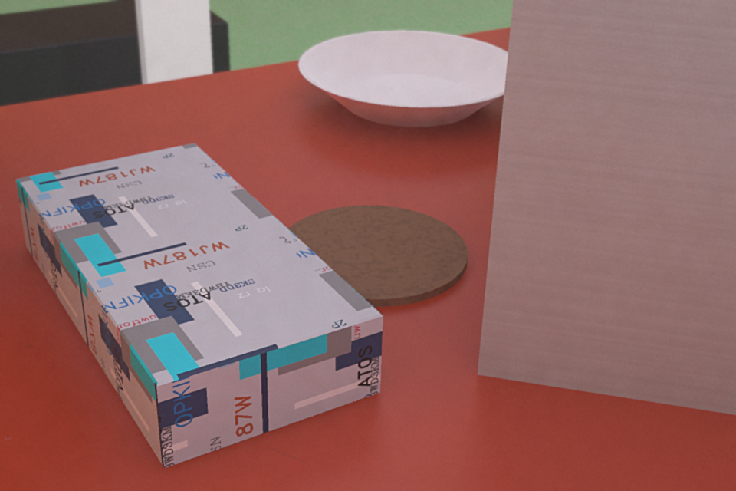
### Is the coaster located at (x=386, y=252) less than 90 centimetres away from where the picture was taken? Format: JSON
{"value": true}

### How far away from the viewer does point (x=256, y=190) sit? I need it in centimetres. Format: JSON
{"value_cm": 55.6}

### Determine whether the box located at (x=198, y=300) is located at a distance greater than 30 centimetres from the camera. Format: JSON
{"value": true}

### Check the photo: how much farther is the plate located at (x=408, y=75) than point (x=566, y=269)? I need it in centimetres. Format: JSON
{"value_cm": 32.4}

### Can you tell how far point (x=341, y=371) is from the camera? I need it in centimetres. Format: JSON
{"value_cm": 38.7}

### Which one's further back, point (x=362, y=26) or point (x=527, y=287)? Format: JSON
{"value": "point (x=362, y=26)"}

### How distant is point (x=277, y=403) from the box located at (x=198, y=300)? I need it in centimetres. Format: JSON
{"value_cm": 5.0}

